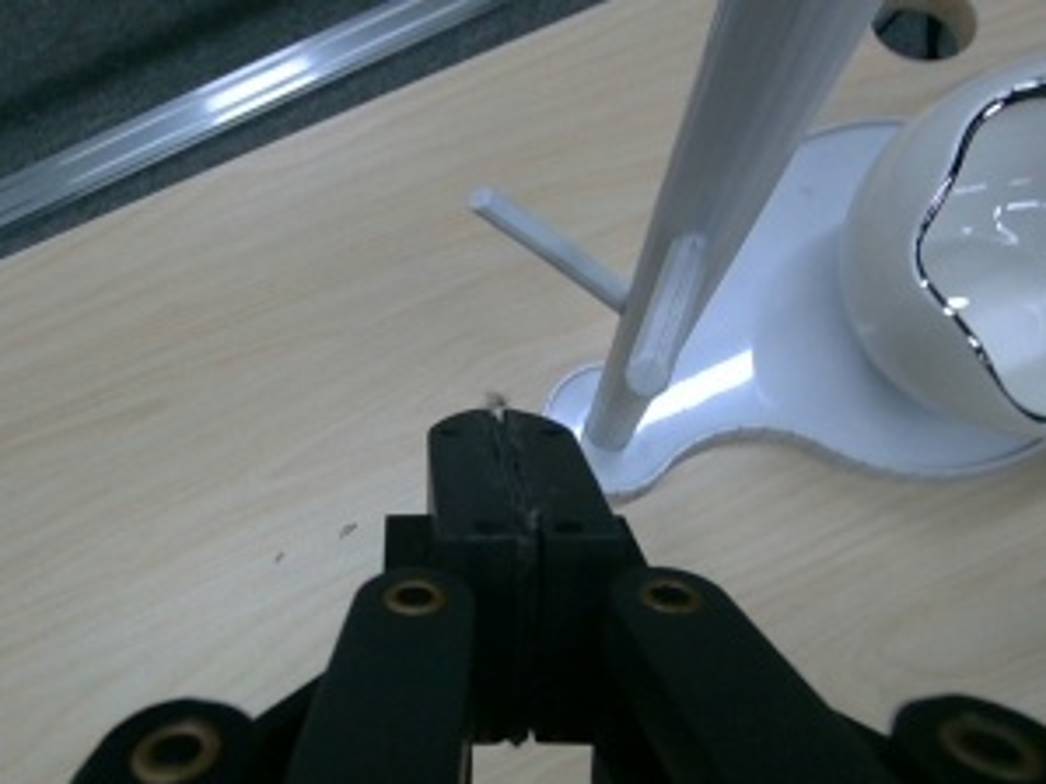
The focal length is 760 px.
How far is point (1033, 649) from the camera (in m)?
0.30
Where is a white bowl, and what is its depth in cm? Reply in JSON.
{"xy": [1009, 239], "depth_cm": 31.0}
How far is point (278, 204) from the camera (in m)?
0.39
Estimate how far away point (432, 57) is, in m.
1.19
